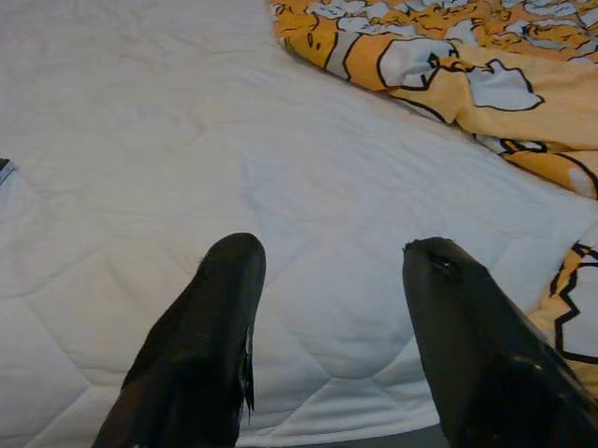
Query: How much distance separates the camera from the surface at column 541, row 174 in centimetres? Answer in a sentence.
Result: From the lens, the surface at column 541, row 174 is about 42.9 centimeters away.
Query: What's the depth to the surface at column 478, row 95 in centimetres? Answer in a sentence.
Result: In camera coordinates, the surface at column 478, row 95 has a depth of 49.2 centimeters.
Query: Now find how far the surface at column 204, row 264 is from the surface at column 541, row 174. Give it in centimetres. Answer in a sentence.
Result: The actual distance between the surface at column 541, row 174 and the surface at column 204, row 264 is close to 45.9 centimeters.
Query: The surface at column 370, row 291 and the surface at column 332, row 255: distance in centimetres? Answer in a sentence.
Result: The 3D distance between the surface at column 370, row 291 and the surface at column 332, row 255 comes to 4.9 centimeters.
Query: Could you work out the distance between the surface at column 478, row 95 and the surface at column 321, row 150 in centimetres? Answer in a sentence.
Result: The direct distance between the surface at column 478, row 95 and the surface at column 321, row 150 works out to 22.2 centimeters.
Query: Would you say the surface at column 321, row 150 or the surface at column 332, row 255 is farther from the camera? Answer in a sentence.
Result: In terms of distance to the camera, between the surface at column 321, row 150 and the surface at column 332, row 255 the larger belongs to the surface at column 321, row 150.
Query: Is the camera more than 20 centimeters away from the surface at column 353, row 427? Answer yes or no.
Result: Yes
